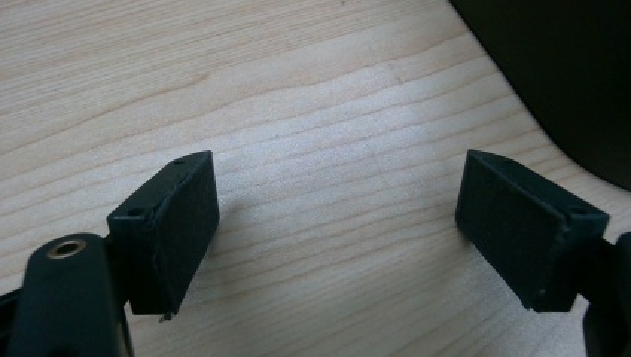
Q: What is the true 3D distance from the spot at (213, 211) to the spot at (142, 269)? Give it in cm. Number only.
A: 3.0
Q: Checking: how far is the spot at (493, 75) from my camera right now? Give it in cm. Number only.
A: 12.4
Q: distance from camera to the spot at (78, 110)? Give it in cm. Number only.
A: 12.2
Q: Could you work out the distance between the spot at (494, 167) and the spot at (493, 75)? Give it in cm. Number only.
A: 6.4
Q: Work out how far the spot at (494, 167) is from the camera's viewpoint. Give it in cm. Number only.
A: 7.8
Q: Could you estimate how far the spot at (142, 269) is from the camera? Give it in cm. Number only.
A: 6.3
